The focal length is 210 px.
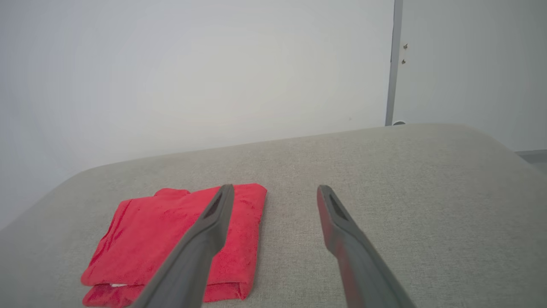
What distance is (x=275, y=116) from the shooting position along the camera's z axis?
663mm

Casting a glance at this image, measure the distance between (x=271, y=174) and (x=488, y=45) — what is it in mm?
684

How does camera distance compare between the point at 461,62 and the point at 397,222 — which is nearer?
the point at 397,222

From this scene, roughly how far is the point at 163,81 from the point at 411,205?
0.70 meters

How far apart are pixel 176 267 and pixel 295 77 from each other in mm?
593

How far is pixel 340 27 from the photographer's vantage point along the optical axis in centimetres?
51.9

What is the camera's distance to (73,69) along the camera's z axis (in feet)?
2.08

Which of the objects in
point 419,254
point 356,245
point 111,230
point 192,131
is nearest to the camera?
point 356,245

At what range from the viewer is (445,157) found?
1.099ft

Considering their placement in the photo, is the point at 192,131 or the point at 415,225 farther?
the point at 192,131

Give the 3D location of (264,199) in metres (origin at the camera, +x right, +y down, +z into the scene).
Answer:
(-0.013, 0.066, 0.313)

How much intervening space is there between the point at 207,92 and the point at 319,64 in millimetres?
343

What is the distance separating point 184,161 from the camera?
0.50m

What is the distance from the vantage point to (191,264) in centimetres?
6.9

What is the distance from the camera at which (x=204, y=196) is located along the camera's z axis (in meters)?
0.31

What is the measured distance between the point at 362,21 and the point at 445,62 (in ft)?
0.89

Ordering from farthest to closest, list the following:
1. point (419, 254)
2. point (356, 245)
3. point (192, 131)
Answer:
point (192, 131) > point (419, 254) > point (356, 245)

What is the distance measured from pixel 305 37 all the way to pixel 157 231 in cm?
53.8

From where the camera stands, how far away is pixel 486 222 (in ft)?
0.76

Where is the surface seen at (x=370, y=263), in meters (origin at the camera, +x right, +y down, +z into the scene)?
(0.030, 0.033, 0.064)

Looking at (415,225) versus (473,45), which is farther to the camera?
(473,45)

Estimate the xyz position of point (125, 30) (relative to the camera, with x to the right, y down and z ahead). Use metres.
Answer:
(-0.405, -0.343, 0.557)

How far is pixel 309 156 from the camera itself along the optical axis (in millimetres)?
406
